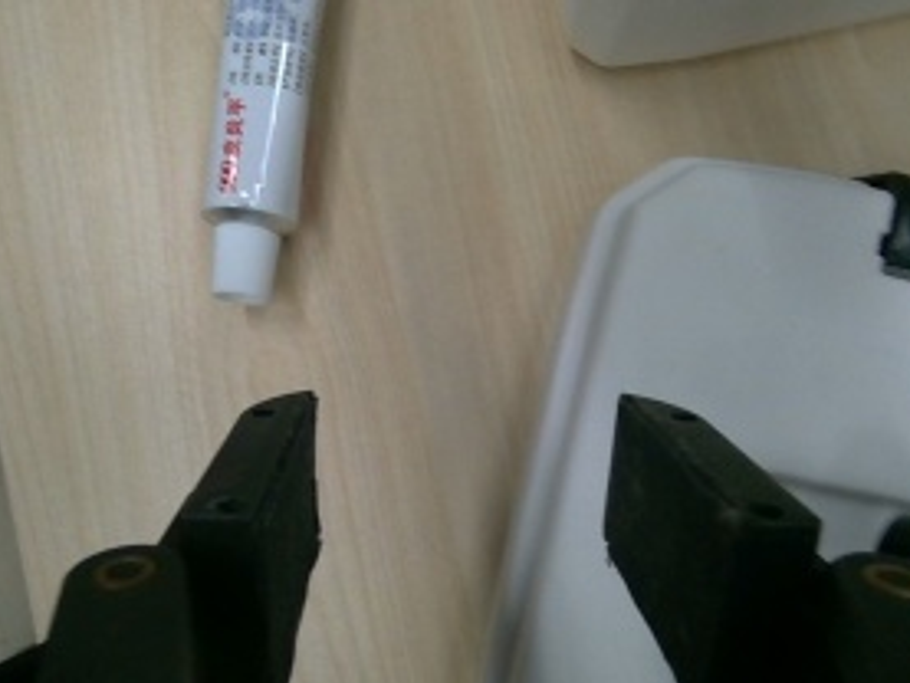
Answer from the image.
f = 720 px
From where this photo was taken, how far away is the tube, in mm? Number only.
160
What width must the gripper clear to close on the white lid at [248, 241], in mm? Number only.
13
Compute the depth of the white lid at [248, 241] in camera coordinates. (Unit: mm) Number only.
161
